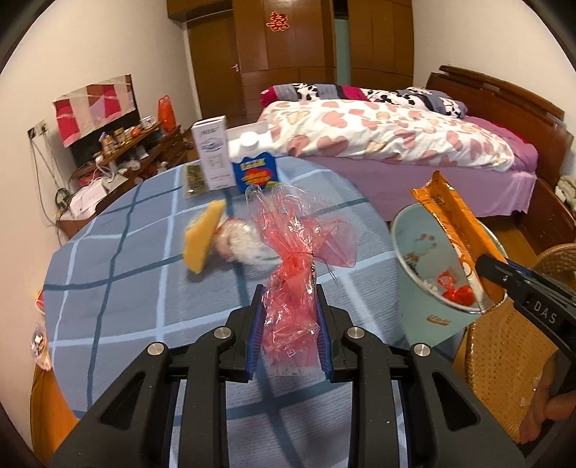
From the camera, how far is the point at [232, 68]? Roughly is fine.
It's about 278cm away.
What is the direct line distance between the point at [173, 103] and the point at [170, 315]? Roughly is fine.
Close to 333cm.
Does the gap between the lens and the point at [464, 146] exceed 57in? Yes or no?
No
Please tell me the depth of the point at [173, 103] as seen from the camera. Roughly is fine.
It's 243cm away.
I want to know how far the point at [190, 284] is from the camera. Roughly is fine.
Its depth is about 24cm.
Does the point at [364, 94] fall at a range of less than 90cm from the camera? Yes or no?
No
